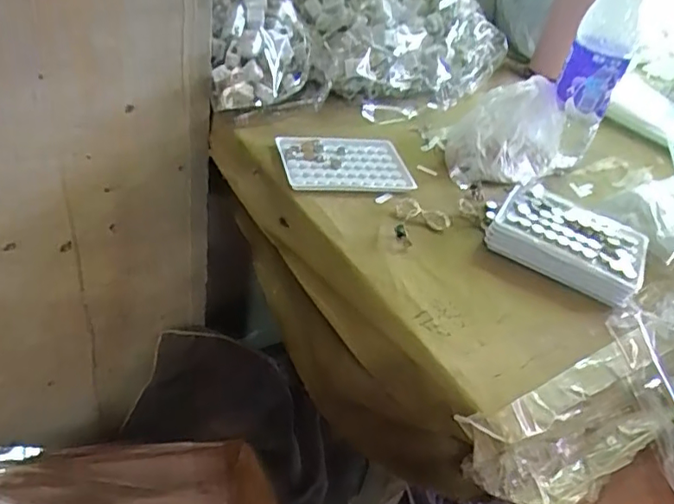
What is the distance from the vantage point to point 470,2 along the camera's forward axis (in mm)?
810

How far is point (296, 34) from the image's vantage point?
695mm

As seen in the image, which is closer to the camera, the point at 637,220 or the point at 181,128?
the point at 637,220

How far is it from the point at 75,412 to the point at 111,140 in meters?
0.381

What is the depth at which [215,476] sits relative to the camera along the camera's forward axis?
0.791 m

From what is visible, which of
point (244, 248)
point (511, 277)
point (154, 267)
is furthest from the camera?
point (244, 248)

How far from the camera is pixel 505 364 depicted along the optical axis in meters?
0.425

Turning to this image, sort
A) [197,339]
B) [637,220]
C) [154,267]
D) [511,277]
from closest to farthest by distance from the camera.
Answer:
1. [511,277]
2. [637,220]
3. [154,267]
4. [197,339]

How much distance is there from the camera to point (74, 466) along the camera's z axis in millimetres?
764

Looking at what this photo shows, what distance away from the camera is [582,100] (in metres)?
0.643

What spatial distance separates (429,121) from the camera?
0.717 meters

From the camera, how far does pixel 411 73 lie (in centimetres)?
73.2

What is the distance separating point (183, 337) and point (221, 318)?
1.607 feet

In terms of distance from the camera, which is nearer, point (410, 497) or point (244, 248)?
point (410, 497)

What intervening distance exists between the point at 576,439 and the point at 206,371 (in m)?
0.523

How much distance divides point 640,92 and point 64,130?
30.81 inches

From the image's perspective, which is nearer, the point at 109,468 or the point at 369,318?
the point at 369,318

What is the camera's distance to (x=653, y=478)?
419 millimetres

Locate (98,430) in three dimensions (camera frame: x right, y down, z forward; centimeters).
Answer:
(-32.3, 24.2, 79.6)

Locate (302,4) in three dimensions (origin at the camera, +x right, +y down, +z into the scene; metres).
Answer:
(-0.044, -0.312, 0.741)

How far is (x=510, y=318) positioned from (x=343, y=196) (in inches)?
7.76

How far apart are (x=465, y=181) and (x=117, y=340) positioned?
1.595 feet

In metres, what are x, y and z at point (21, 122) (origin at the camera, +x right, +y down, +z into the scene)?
(-0.290, -0.119, 0.540)
